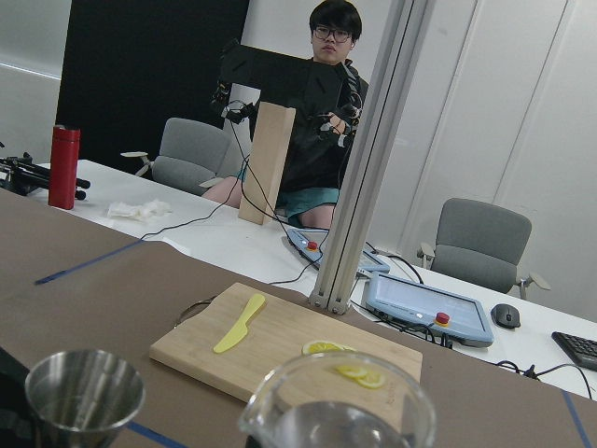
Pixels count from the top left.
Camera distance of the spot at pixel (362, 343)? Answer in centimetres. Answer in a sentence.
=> Relative to the camera, the spot at pixel (362, 343) sits at a depth of 65.7 cm.
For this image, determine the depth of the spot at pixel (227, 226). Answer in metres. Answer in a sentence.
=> The spot at pixel (227, 226) appears at a camera distance of 1.373 m.
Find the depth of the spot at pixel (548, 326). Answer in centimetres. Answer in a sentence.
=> Seen from the camera, the spot at pixel (548, 326) lies at a depth of 120.2 cm.
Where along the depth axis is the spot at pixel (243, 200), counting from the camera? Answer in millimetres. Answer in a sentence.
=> From where the picture was taken, the spot at pixel (243, 200) is about 1457 mm away.
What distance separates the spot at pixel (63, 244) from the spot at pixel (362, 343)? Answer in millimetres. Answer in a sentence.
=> A string stretched from the spot at pixel (63, 244) to the spot at pixel (362, 343) would measure 554 mm.
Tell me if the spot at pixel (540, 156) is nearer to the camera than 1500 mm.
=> no
